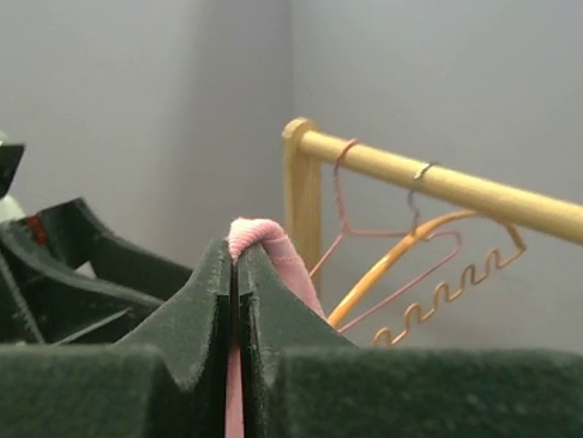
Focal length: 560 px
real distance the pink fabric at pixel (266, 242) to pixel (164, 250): 82.1cm
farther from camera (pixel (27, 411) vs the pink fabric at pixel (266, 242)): The pink fabric at pixel (266, 242)
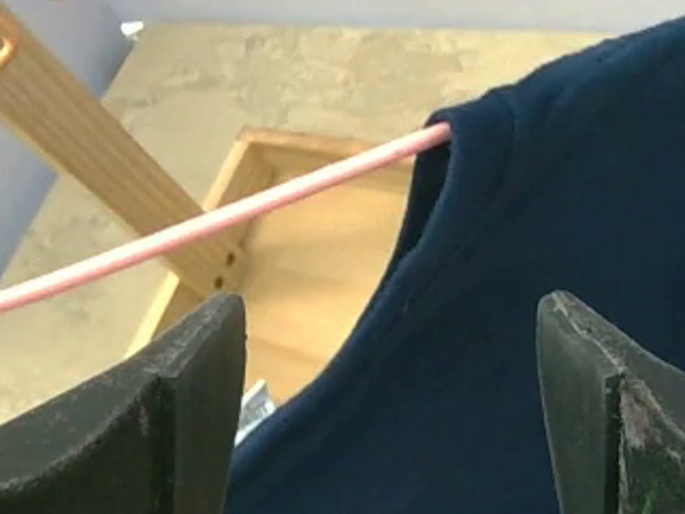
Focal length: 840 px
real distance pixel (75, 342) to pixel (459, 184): 59.5cm
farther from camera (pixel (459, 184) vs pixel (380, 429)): Pixel (380, 429)
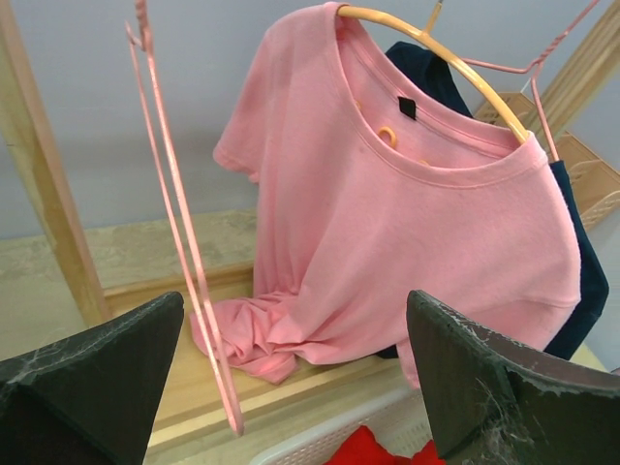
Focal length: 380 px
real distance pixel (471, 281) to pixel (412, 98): 16.3cm
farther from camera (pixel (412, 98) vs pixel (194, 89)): Pixel (194, 89)
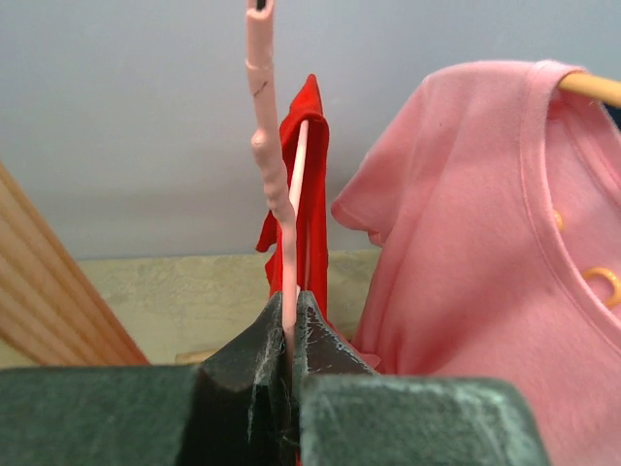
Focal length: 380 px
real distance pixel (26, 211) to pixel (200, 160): 39.5cm
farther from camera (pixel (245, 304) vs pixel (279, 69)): Pixel (245, 304)
